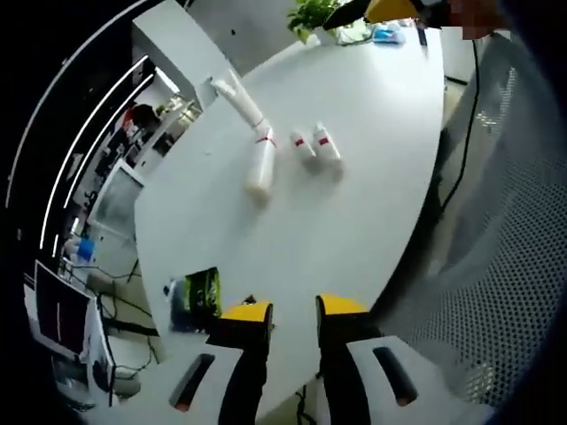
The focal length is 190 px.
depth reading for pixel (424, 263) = 16.3 centimeters
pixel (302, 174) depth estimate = 30.9 centimeters
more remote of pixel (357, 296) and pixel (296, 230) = pixel (296, 230)
